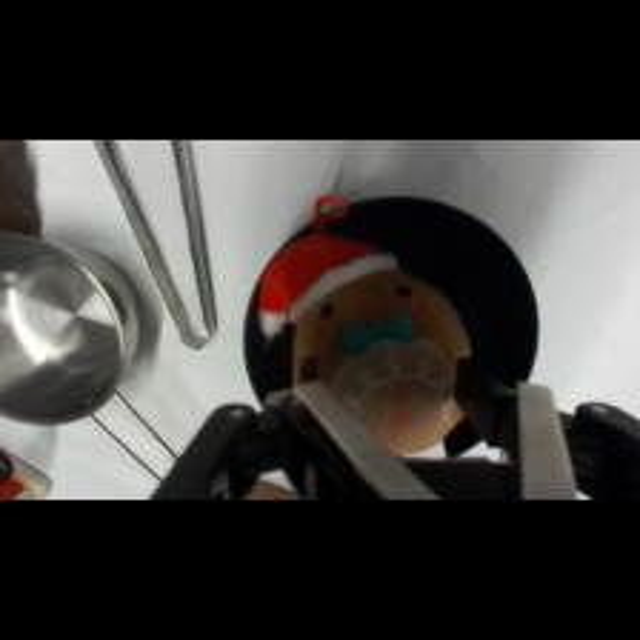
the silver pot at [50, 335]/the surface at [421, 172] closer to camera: surface at [421, 172]
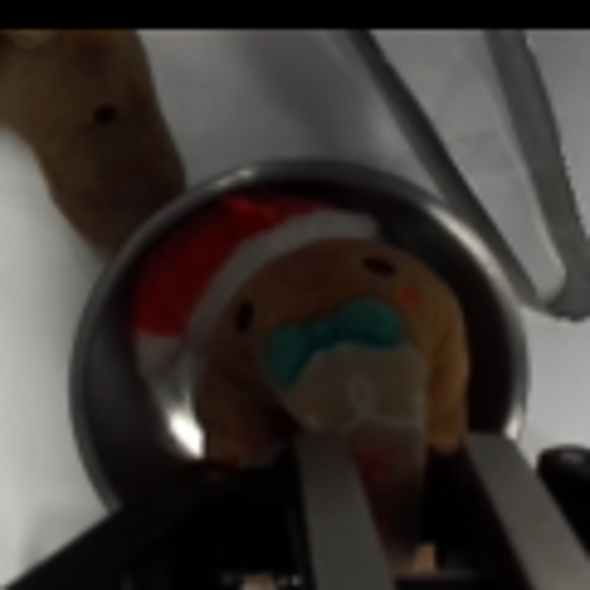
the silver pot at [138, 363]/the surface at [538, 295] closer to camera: silver pot at [138, 363]
